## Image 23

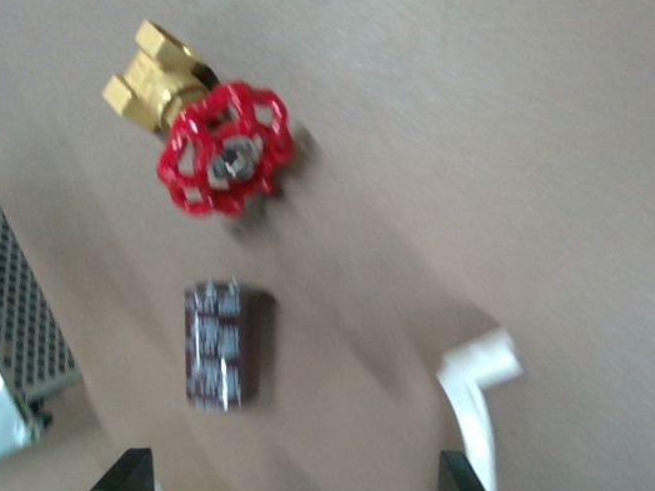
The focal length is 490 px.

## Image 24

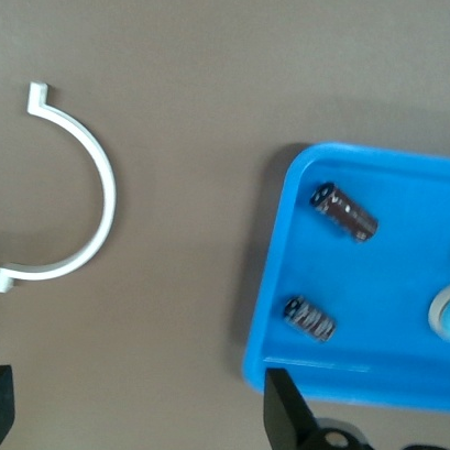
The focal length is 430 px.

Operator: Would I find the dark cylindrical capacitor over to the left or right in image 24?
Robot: right
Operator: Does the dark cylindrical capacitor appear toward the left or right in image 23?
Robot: left
